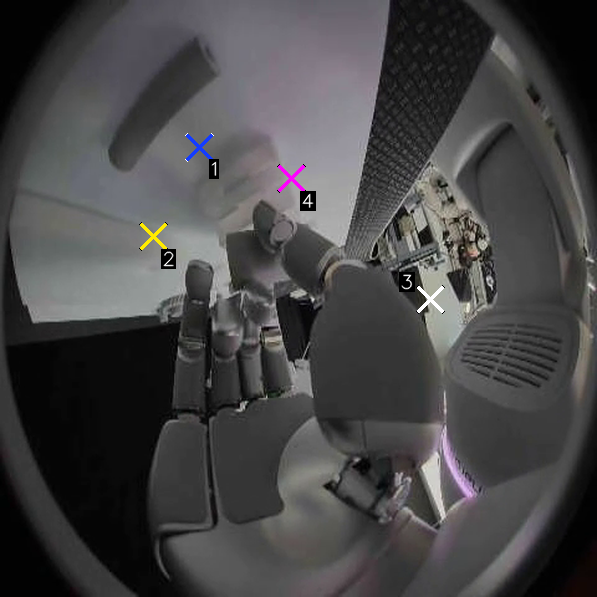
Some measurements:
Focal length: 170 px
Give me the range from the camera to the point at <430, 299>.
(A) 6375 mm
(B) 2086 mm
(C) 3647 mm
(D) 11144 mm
(B)
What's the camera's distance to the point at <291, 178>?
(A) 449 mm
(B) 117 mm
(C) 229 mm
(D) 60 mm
(B)
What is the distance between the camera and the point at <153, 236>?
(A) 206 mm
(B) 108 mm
(B)
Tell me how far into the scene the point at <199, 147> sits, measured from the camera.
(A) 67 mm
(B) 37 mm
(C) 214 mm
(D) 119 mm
(A)
